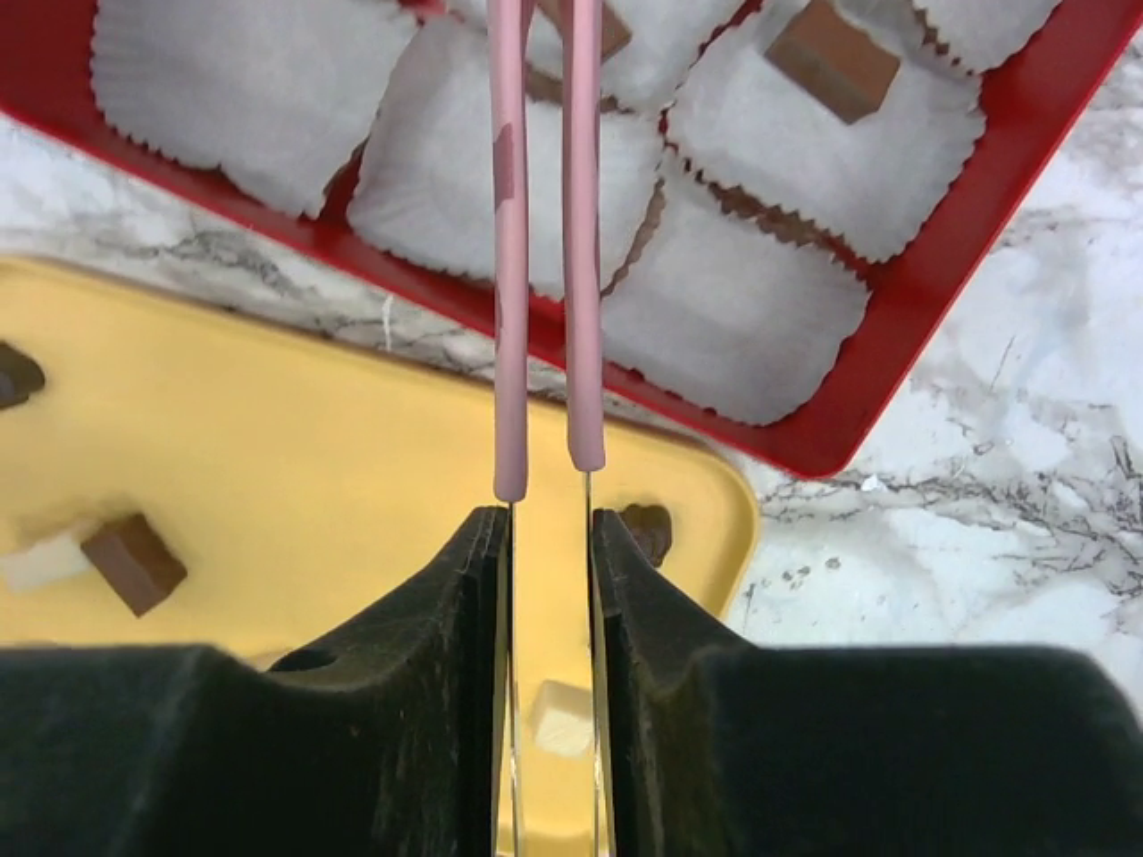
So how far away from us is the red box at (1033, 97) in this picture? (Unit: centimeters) 19.0 centimeters
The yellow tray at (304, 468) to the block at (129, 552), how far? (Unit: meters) 0.072 meters
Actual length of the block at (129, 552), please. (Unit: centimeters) 3.5 centimeters
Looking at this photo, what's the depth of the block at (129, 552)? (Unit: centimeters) 26.2 centimeters
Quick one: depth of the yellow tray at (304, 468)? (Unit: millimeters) 269 millimeters
